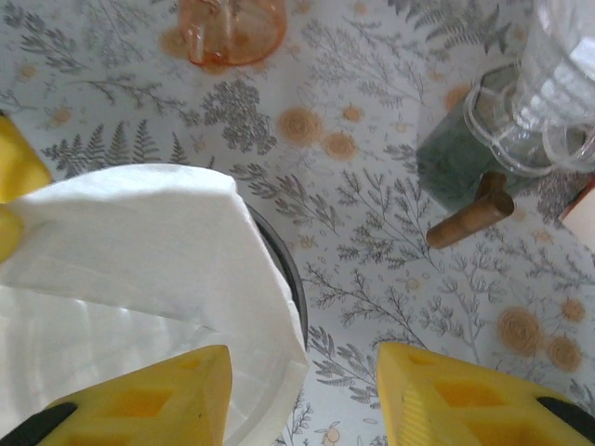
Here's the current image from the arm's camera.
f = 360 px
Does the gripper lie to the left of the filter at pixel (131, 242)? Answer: no
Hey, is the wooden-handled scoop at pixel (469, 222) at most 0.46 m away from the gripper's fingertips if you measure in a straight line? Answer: yes
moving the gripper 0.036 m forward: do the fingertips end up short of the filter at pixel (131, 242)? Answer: yes
